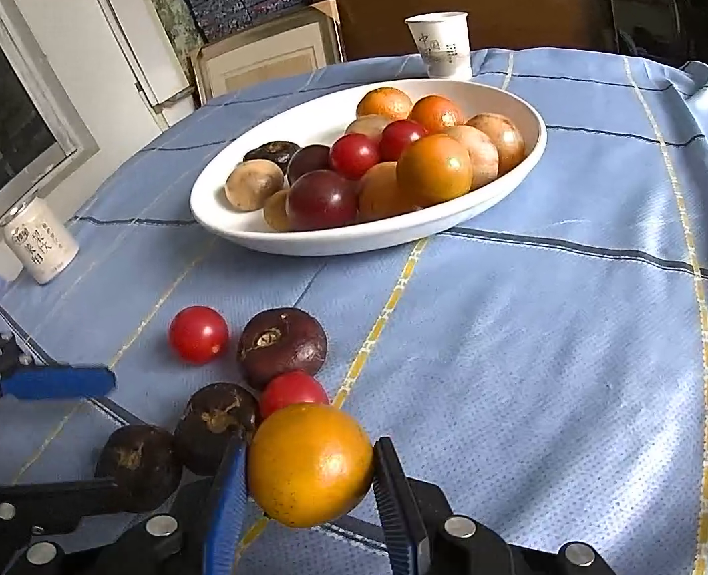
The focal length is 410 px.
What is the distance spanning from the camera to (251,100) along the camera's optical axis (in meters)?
0.620

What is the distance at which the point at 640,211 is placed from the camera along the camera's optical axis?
207 mm

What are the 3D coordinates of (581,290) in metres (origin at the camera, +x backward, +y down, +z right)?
(-0.178, -0.002, 0.110)

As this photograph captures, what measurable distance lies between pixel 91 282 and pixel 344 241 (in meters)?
0.269

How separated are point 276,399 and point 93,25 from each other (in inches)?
65.73

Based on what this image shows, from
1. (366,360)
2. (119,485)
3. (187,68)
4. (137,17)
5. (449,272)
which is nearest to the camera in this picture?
(119,485)

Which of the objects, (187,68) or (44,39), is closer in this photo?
(44,39)

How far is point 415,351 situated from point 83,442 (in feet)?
0.623

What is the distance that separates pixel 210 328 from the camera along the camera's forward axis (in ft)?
0.639

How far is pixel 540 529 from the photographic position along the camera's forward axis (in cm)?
10.9

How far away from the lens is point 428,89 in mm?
351

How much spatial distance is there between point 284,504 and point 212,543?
0.032 meters

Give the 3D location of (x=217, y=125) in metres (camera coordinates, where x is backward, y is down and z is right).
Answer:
(-0.561, -0.248, -0.196)

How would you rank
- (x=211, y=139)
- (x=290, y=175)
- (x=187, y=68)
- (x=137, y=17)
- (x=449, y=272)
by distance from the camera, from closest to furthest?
1. (x=449, y=272)
2. (x=290, y=175)
3. (x=211, y=139)
4. (x=137, y=17)
5. (x=187, y=68)

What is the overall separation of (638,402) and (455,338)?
0.283 ft

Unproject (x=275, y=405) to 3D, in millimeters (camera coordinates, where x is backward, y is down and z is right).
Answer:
(-150, 44, -30)

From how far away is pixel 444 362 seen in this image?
170 millimetres

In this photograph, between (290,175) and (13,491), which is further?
(290,175)

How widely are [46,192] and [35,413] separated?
4.213ft

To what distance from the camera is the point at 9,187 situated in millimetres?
1011

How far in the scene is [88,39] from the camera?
1.080 meters

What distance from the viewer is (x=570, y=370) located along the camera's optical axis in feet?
0.494

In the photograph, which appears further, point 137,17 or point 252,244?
point 137,17
